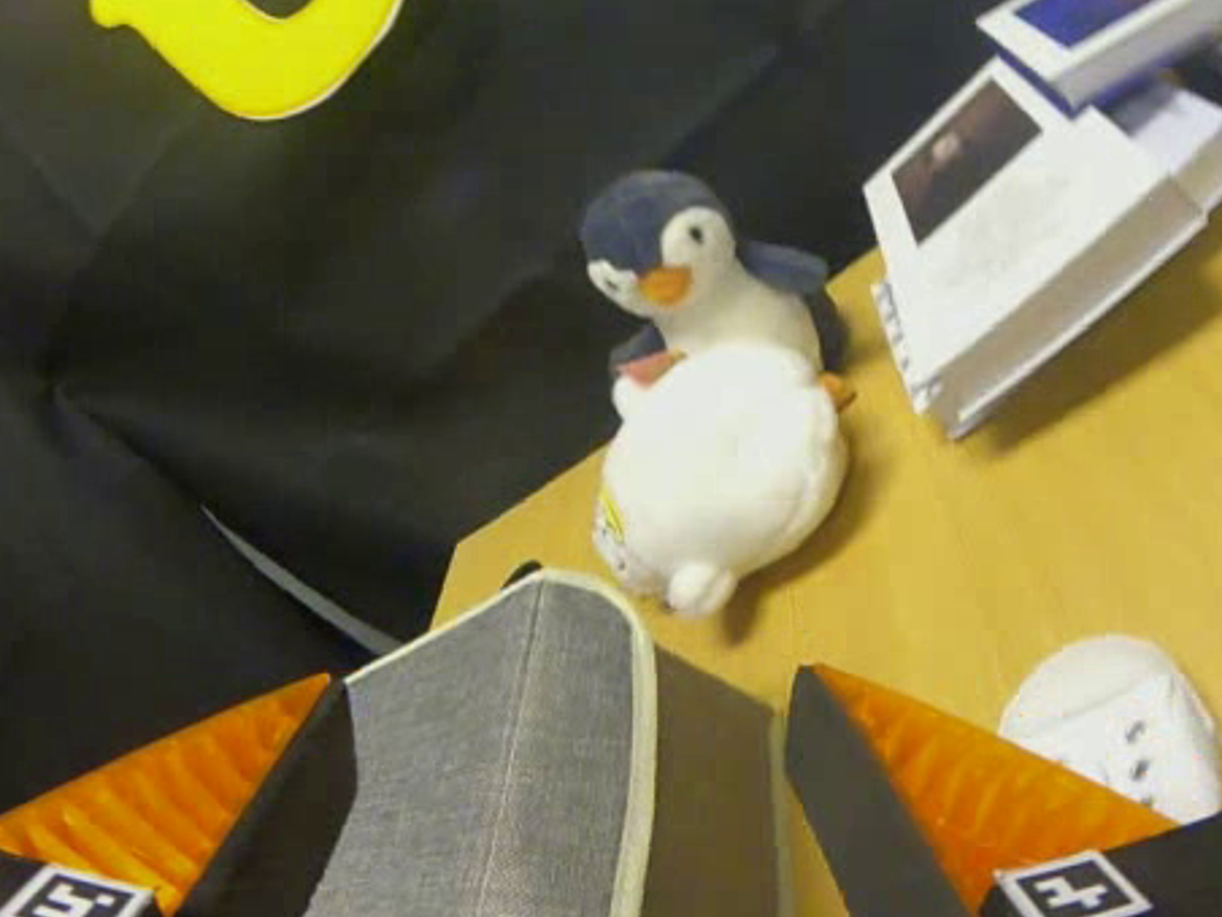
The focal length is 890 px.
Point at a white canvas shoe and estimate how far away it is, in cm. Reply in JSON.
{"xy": [1101, 715], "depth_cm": 22.6}
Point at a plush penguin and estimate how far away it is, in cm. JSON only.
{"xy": [717, 288], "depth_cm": 58.3}
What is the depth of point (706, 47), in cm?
73.2
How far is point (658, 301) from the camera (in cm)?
59.1
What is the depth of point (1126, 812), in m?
0.083
